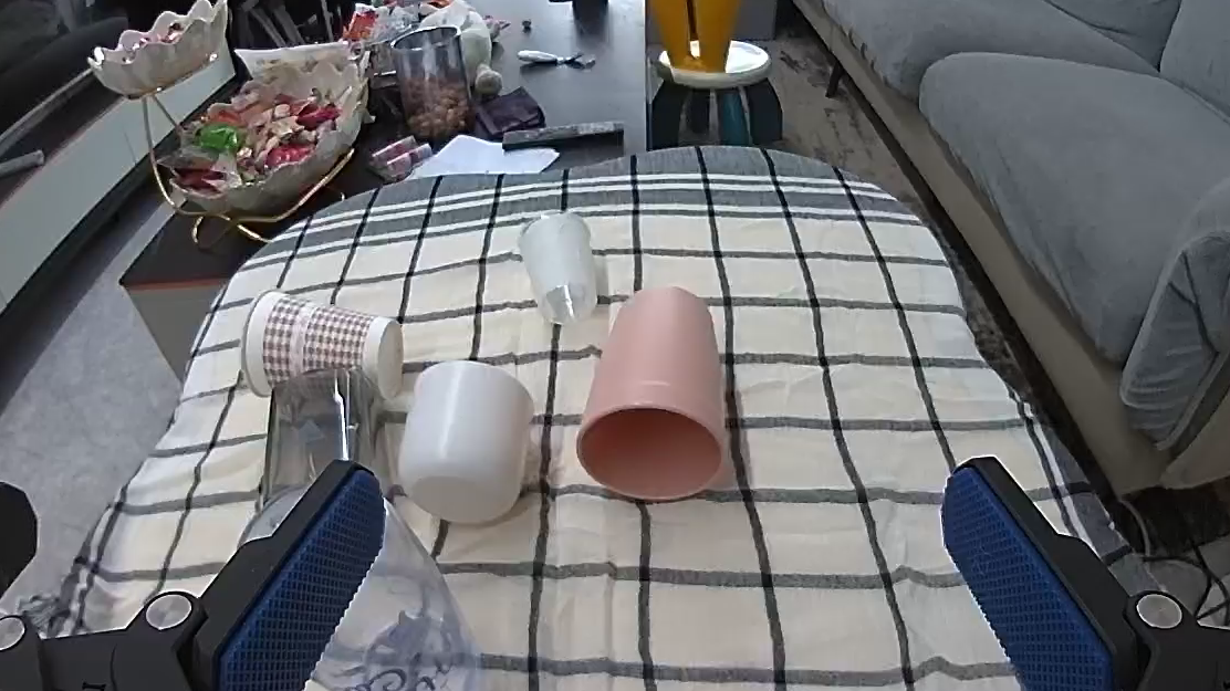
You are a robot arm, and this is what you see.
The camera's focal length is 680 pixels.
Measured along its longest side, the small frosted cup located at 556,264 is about 8.2 cm.
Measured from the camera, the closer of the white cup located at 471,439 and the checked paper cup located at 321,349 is the white cup.
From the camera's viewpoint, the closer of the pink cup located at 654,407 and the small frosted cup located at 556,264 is the pink cup.
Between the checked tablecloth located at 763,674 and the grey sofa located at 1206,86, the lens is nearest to the checked tablecloth.
